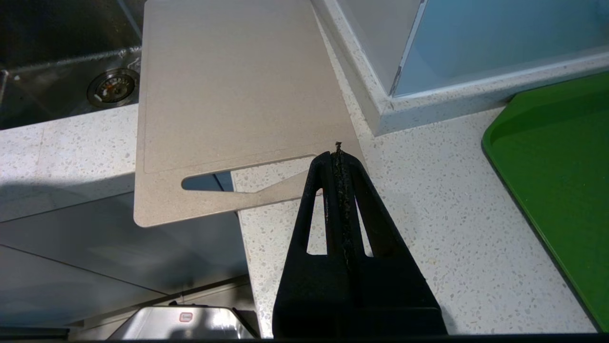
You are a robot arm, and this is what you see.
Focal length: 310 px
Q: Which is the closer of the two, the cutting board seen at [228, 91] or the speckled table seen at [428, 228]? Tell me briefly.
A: That's the speckled table.
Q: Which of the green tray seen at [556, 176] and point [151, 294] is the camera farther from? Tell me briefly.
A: Point [151, 294], I'd say.
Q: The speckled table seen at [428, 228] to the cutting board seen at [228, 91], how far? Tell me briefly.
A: It comes to 27.6 cm.
